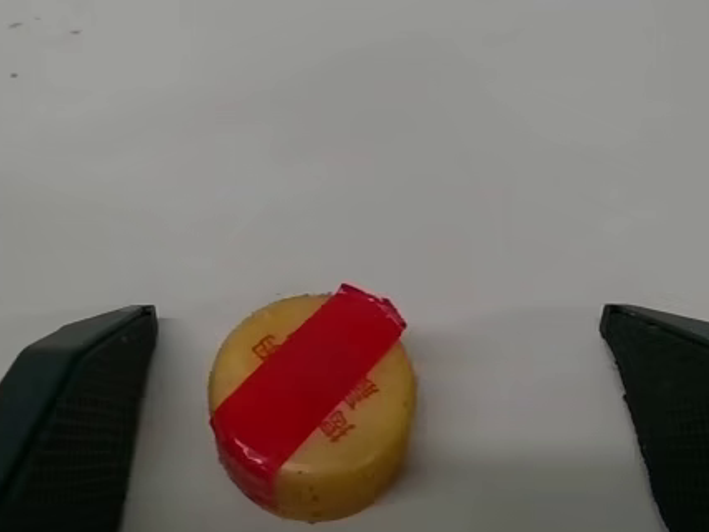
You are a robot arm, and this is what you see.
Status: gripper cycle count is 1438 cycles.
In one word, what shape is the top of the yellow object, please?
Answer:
Round
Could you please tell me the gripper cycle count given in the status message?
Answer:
1438 cycles
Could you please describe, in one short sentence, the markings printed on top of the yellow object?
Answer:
It has small red characters printed on it.
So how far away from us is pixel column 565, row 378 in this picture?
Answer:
4.0 inches
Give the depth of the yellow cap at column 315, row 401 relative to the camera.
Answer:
3.3 inches
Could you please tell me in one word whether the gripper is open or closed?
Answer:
Open
